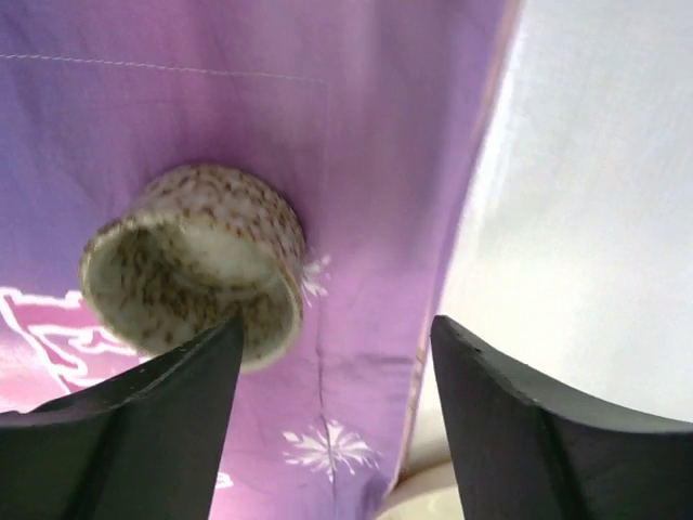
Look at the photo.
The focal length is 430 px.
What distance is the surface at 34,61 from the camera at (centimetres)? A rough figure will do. 13 cm
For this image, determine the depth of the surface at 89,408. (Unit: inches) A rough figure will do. 3 in
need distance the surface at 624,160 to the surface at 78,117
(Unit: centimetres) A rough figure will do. 19 cm
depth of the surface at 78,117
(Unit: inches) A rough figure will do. 5 in
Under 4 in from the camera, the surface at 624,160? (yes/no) No
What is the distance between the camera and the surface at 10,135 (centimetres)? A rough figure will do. 14 cm
